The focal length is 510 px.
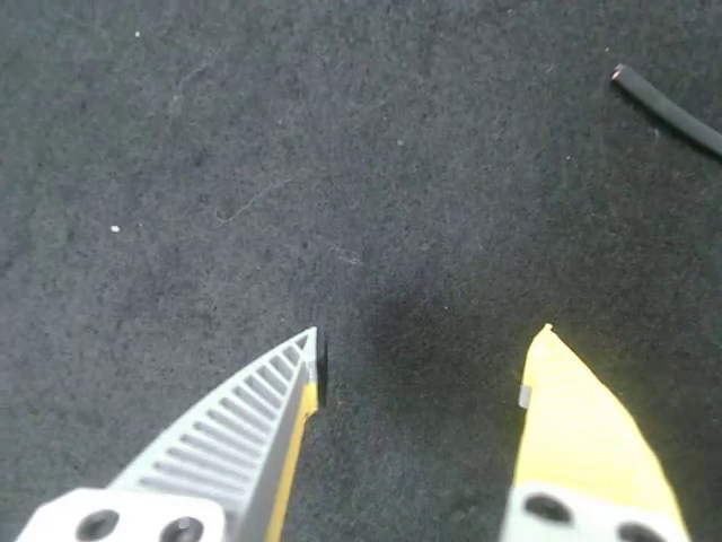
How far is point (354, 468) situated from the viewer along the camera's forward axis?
0.486 ft

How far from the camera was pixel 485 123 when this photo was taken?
141mm

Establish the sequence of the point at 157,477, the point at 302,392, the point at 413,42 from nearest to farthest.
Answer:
the point at 157,477
the point at 302,392
the point at 413,42

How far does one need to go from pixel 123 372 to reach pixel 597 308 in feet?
0.444

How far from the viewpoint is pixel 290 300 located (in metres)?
0.145

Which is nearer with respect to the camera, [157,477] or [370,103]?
[157,477]

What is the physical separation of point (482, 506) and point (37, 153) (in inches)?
6.31

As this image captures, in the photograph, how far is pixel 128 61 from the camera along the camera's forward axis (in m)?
0.140

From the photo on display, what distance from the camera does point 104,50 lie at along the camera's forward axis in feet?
0.460

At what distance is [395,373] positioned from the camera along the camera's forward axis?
0.146 metres

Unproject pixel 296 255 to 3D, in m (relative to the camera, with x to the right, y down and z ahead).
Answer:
(-0.015, -0.003, 0.144)

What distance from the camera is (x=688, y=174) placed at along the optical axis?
0.142 meters

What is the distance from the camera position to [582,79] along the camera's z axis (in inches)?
5.51

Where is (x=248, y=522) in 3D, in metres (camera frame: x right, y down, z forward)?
(-0.015, 0.038, 0.076)

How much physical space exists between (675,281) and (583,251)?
27 millimetres

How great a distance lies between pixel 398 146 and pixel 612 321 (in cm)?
7.7

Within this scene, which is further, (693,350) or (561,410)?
(693,350)

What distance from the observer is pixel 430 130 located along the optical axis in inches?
5.56

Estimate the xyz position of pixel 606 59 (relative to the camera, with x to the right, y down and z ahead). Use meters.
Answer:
(0.070, -0.056, 0.140)

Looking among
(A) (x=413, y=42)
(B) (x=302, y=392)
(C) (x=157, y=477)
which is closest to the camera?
(C) (x=157, y=477)

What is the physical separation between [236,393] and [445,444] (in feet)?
0.237

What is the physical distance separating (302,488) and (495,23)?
0.460ft

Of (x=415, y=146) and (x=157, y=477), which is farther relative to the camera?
(x=415, y=146)
